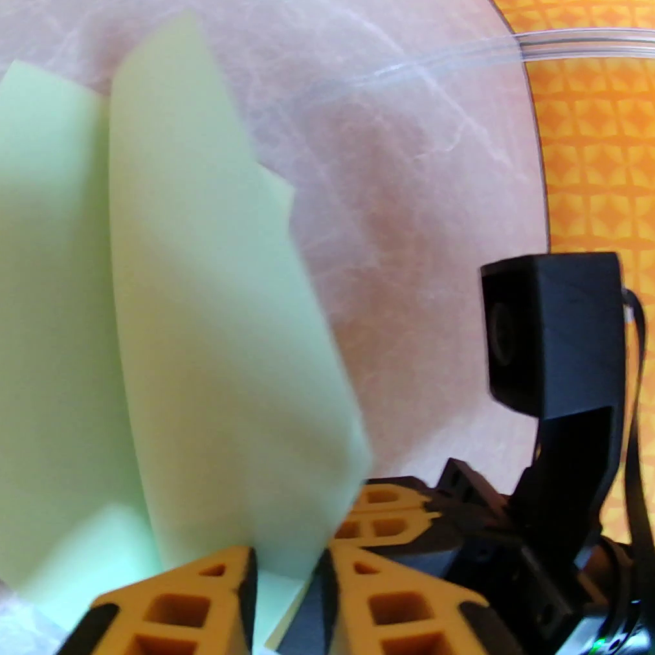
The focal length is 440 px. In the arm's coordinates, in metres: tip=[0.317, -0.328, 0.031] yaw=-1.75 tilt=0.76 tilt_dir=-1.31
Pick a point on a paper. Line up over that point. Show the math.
Paper: pixel (27, 285)
Where the gripper would land: (175, 486)
Gap right in the picture ≈ -0.035 m
Gap up in the picture ≈ 0.058 m
Picture right, in the arm's axes = (cos(yaw), sin(yaw)) = (cos(-1.75), sin(-1.75)) = (-0.178, -0.984)
Picture up, in the arm's axes = (-sin(yaw), cos(yaw)) = (0.984, -0.178)
Move = gap right × picture right + gap up × picture up = -0.035 × (-0.178, -0.984) + 0.058 × (0.984, -0.178) = (0.063, 0.024) m
Goal = tip + move = (0.317, -0.328) + (0.063, 0.024) = (0.380, -0.304) m
Length of the move = √(0.063² + 0.024²) = 0.067 m
Lined up already (within 0.02 m)? 0.067 ≥ 0.02, so no
